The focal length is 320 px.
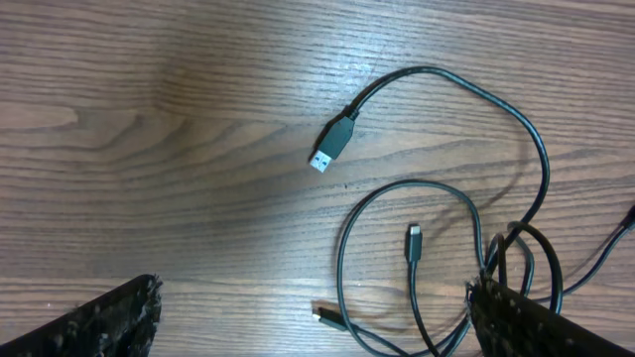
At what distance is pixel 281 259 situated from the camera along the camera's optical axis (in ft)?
0.800

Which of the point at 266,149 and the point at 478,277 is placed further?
the point at 478,277

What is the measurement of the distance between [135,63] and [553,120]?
11.40 inches

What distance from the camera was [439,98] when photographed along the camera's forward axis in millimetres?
222

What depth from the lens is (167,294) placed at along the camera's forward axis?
0.794 ft

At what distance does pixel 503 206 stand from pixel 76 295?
0.330m

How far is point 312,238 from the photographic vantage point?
24.2cm

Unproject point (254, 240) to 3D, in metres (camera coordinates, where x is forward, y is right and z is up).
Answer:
(0.237, -0.047, -0.045)

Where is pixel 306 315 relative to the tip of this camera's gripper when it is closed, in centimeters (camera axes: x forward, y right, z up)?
(16.7, -0.9, -7.8)

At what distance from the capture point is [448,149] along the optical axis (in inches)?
9.20

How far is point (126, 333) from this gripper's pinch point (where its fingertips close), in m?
0.050

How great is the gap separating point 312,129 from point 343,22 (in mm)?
70

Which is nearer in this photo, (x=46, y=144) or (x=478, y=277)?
(x=46, y=144)

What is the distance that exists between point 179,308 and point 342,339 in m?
0.136

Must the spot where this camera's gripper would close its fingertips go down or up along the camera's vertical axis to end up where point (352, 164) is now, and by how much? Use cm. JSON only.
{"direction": "up", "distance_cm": 4.4}

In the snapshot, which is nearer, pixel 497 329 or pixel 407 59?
pixel 497 329

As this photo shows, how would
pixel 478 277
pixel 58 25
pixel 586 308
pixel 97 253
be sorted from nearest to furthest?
1. pixel 58 25
2. pixel 97 253
3. pixel 478 277
4. pixel 586 308

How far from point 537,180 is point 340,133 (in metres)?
0.164

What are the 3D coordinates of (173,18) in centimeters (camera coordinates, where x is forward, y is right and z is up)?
(19.0, -8.6, 9.6)

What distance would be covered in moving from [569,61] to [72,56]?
32.5 cm

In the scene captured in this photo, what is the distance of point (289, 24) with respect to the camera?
19.8 cm

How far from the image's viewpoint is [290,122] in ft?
0.707

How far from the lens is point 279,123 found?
21.5 cm

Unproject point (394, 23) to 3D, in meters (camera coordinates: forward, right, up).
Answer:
(0.205, 0.048, 0.099)

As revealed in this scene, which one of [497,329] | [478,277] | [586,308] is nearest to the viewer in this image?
[497,329]

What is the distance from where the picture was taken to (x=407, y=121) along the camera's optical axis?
0.735ft

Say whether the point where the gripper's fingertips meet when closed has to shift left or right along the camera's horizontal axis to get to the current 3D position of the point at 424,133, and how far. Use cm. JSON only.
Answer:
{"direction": "right", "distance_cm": 7.6}
